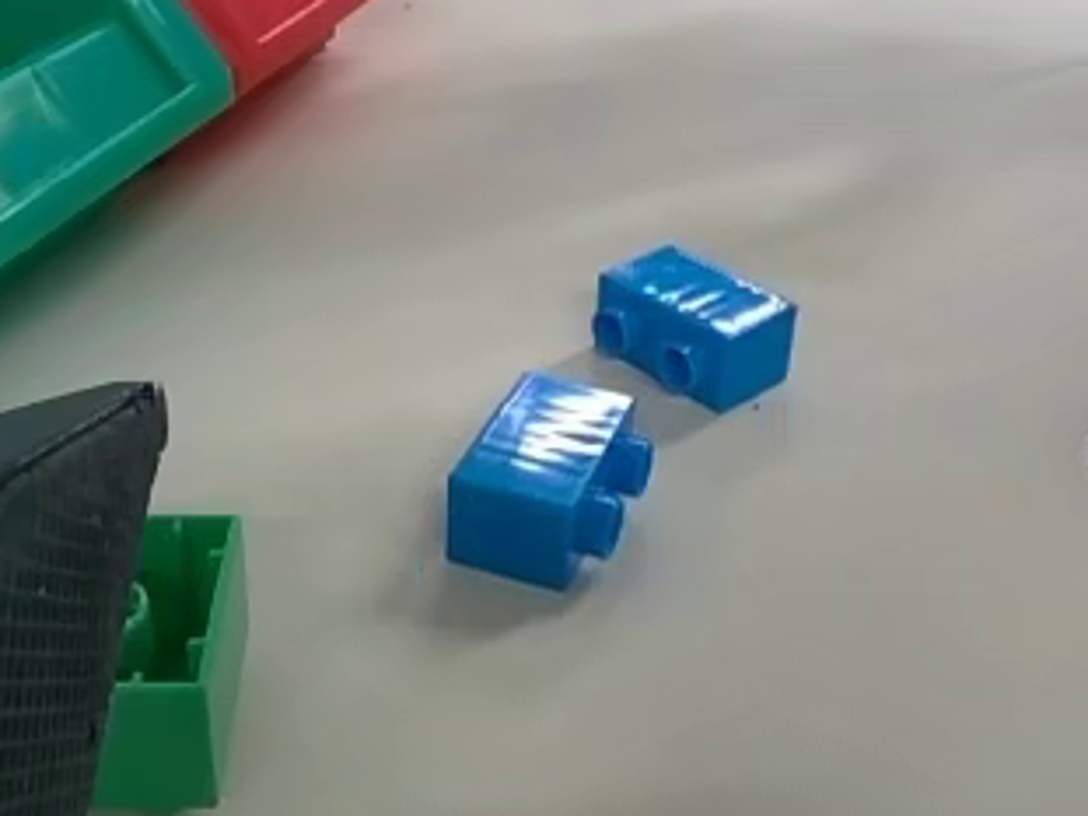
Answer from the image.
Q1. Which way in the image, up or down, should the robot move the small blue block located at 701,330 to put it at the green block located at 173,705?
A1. Down.

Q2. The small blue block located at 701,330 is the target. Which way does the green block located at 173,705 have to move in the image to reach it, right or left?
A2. Right.

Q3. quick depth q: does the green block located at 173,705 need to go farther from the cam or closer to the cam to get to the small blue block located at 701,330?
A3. Farther.

